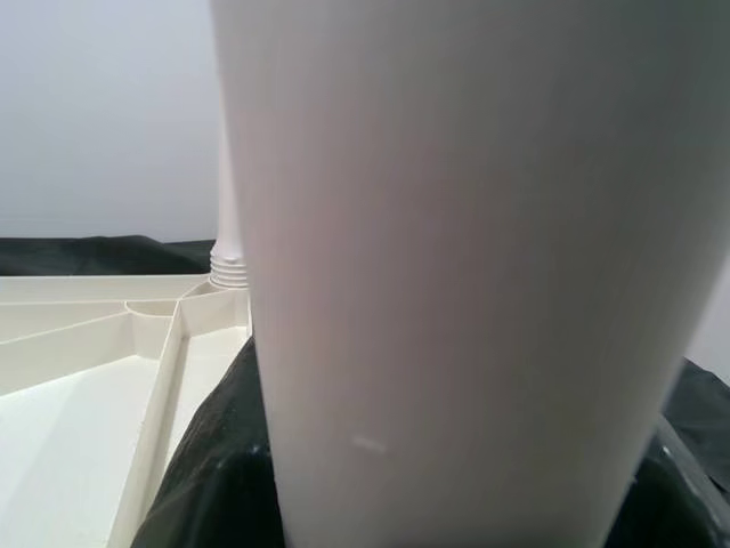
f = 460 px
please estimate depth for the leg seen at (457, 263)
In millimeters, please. I'd say 49mm.
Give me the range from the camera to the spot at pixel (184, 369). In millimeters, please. Roughly 284mm from the viewpoint.
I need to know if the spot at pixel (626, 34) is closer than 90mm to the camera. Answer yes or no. Yes.
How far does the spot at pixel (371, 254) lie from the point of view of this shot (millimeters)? About 50mm from the camera.
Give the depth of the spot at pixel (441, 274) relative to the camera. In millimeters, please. Around 49mm.
